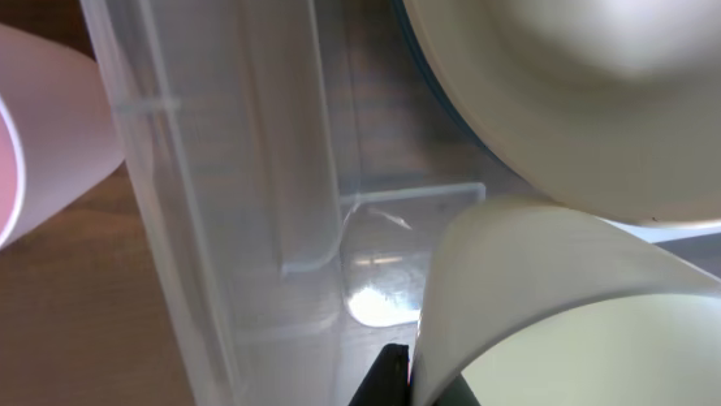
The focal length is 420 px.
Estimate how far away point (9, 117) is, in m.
0.100
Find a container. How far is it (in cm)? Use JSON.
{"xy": [307, 169], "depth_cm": 19.5}
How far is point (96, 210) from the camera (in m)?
0.189
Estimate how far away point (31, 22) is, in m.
0.165
